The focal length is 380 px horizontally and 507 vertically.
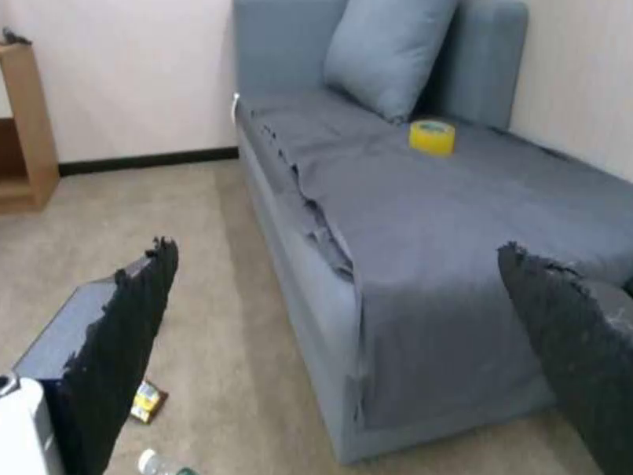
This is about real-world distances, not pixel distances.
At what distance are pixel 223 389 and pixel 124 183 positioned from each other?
1.148m

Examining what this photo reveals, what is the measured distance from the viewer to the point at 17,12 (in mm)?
1514

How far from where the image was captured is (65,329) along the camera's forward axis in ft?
0.253

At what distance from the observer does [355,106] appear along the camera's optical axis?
4.622 ft

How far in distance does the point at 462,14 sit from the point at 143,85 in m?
1.349

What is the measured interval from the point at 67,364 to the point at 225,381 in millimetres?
836

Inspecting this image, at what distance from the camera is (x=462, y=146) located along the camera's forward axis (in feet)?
3.518

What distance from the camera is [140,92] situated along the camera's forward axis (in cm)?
173.9

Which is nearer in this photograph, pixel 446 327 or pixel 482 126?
pixel 446 327

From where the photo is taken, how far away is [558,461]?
73.3 centimetres

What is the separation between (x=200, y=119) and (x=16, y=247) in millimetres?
888

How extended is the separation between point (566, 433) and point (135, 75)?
6.019ft

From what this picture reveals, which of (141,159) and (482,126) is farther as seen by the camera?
(141,159)

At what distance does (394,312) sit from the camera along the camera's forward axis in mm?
546

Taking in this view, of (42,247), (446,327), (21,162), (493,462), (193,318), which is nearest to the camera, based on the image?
(446,327)

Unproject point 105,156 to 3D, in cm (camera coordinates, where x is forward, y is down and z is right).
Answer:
(176.3, -28.5, -99.3)

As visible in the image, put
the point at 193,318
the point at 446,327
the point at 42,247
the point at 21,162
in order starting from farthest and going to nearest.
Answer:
1. the point at 21,162
2. the point at 42,247
3. the point at 193,318
4. the point at 446,327

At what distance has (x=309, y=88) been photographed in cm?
166.8

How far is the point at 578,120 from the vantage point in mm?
1044

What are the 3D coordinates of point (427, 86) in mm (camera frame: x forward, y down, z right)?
(1408, -409, 401)

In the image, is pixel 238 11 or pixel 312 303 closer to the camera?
pixel 312 303

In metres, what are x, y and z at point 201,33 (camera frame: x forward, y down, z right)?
(1.748, -0.701, -0.529)

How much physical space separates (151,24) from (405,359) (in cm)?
163.6
